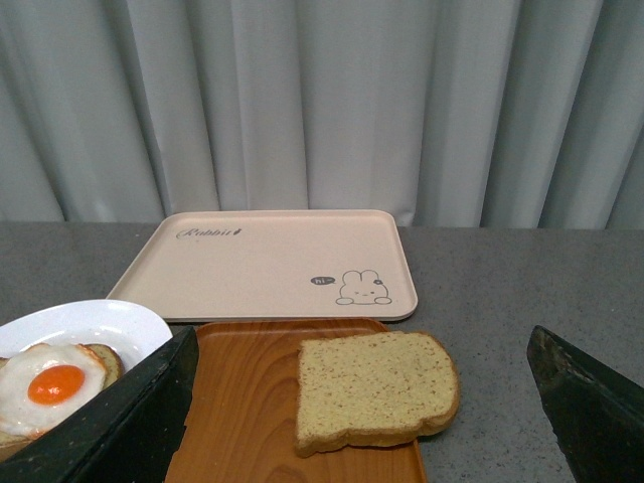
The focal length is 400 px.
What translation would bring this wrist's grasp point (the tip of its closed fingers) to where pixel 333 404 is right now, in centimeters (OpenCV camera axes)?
(0.1, 11.3, 24.1)

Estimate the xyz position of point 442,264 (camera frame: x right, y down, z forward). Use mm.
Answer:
(169, 26, 567)

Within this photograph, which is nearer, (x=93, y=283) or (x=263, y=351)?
(x=263, y=351)

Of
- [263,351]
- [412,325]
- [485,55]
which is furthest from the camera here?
[485,55]

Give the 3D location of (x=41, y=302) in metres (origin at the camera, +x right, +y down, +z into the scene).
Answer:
(-0.357, 0.072, 0.504)

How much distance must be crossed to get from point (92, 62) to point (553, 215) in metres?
0.76

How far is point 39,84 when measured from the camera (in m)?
0.57

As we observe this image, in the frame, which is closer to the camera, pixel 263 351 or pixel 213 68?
pixel 263 351

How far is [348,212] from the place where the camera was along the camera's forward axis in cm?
67.2

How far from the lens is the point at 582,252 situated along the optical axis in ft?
1.94

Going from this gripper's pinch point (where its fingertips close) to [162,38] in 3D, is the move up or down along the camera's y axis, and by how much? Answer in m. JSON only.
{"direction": "up", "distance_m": 0.291}

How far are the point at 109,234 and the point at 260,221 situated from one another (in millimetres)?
245

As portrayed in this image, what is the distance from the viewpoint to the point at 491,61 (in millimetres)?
538

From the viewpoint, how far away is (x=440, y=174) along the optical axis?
0.64 m

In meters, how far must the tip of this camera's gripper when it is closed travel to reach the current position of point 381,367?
0.29

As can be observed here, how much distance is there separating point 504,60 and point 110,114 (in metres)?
0.56

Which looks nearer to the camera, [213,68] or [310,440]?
[310,440]

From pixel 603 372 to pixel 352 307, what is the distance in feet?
1.35

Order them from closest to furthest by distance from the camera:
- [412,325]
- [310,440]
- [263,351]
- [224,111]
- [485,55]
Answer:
[310,440]
[263,351]
[412,325]
[485,55]
[224,111]

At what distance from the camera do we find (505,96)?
592 mm

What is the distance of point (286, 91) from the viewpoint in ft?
1.82

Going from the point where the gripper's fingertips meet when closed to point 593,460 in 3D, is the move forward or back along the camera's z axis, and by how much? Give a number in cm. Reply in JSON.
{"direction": "back", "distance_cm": 2.2}

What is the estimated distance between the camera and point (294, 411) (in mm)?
361

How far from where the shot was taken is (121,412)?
0.226 ft

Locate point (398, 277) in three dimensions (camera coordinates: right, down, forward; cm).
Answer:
(10.2, 4.2, 53.7)

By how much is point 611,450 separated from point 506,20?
0.58m

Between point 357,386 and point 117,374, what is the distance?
0.22m
